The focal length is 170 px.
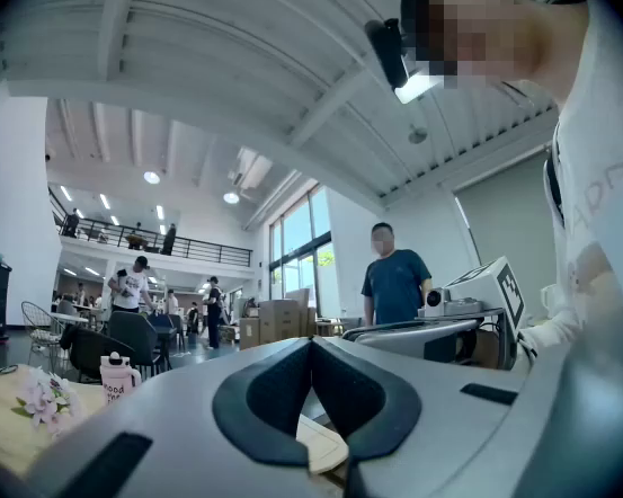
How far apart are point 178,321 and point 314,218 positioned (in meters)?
4.316

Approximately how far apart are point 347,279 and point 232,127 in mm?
3122

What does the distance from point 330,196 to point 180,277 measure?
5694 mm

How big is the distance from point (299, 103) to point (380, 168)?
1444 millimetres

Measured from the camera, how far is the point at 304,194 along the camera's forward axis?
546.4cm

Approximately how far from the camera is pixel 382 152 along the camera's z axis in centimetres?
198.9

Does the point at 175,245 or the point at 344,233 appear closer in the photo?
the point at 344,233

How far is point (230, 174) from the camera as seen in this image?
16.805 ft

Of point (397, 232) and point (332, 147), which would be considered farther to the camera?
point (397, 232)

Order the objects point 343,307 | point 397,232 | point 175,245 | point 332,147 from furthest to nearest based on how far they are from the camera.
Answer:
point 175,245
point 343,307
point 397,232
point 332,147

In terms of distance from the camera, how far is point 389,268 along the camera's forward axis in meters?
1.357

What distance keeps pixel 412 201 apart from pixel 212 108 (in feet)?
9.768

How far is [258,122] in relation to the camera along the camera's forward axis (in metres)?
1.416

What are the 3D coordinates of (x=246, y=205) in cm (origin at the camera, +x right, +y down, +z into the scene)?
(-271.0, -182.6, 668.8)

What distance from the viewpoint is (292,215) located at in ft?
19.461

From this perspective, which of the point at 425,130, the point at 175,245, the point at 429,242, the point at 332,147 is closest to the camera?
the point at 425,130

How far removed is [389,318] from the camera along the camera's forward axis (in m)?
1.245

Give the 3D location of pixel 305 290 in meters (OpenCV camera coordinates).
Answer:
(-0.097, 0.733, 2.966)

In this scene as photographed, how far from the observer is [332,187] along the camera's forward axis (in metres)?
2.237

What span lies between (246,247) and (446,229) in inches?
252.36

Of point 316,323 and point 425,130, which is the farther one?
point 316,323

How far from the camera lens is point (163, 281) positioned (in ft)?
15.304

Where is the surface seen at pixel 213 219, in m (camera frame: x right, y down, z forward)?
(-3.767, -1.172, 5.933)
